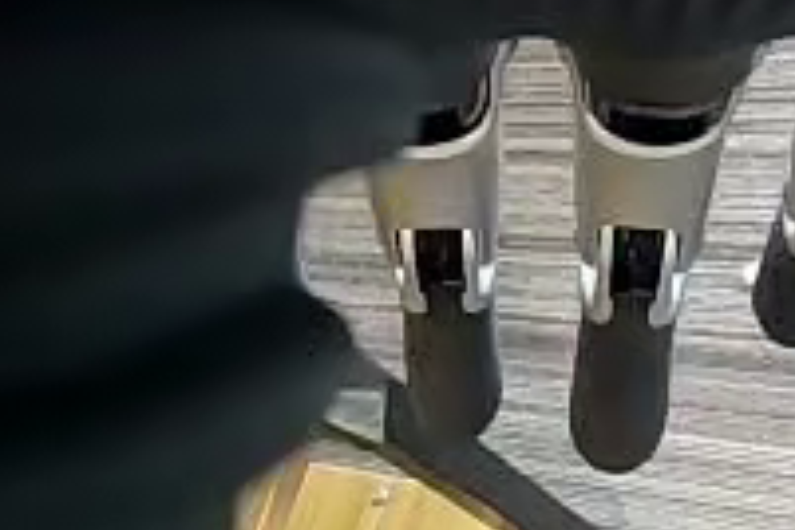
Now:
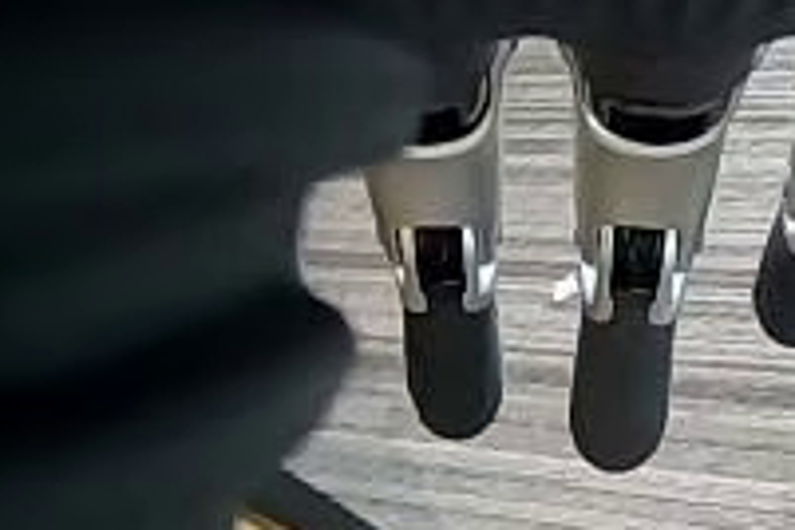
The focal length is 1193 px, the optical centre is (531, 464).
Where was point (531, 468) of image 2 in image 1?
[716, 453]
